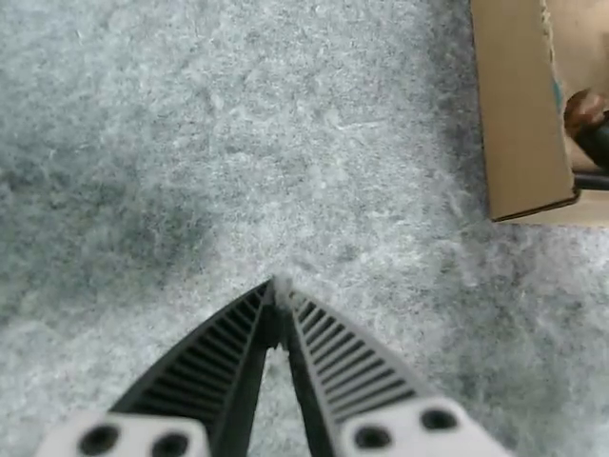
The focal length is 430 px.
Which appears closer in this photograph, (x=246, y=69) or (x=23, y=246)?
(x=23, y=246)

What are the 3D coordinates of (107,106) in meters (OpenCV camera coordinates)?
(-0.081, -0.050, 0.177)

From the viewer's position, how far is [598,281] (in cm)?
20.7

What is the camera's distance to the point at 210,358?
98 mm

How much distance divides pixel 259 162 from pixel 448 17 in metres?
0.13

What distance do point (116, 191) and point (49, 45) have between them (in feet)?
0.23

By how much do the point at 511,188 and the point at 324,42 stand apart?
109mm

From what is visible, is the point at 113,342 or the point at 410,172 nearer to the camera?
the point at 113,342

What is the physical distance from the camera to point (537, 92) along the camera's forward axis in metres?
0.17

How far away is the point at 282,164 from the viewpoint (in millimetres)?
187

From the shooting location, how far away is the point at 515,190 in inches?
7.33

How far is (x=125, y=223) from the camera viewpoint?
6.65 inches

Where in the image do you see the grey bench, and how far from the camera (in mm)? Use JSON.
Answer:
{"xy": [191, 143], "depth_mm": 181}

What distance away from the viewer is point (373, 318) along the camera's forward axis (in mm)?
182

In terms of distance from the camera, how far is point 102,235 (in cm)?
16.6

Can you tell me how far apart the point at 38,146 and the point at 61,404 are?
0.10 meters

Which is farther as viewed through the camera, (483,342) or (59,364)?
(483,342)

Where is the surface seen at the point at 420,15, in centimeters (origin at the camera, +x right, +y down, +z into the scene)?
(5.8, -10.7, 21.9)
